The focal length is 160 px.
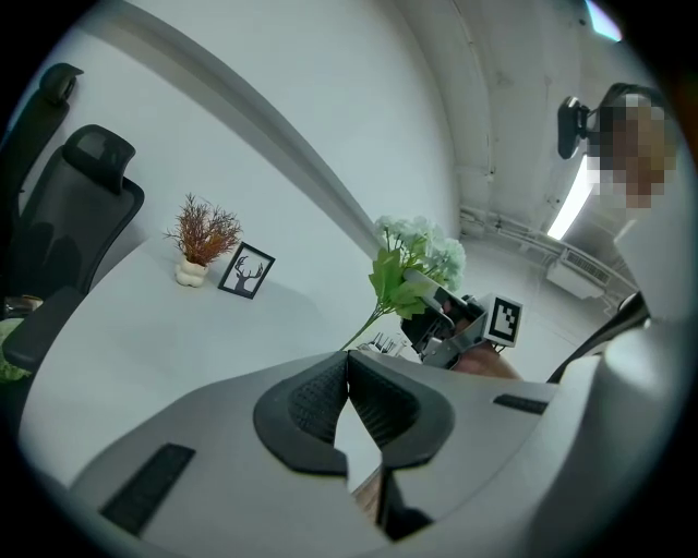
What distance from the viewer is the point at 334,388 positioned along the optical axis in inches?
3.45

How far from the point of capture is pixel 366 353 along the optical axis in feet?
0.33

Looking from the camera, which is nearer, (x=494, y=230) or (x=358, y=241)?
(x=358, y=241)

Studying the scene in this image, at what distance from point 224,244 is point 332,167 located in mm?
644

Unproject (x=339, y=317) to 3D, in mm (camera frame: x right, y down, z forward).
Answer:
(-68, 434, 1601)

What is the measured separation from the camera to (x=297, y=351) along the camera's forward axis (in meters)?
0.51

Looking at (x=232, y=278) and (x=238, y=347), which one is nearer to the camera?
(x=238, y=347)

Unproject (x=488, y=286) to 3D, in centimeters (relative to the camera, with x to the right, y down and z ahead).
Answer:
(246.2, 20.8, 234.0)

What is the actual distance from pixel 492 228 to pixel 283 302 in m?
3.17

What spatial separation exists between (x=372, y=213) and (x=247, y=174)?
79.1cm

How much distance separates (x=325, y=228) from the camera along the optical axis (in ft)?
3.54

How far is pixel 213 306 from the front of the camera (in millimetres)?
414

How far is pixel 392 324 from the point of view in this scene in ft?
8.51

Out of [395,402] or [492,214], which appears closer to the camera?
[395,402]

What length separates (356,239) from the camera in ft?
4.28

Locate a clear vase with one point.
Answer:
(384,347)

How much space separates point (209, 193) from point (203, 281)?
1.385ft

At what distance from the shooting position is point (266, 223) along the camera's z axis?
2.686 feet
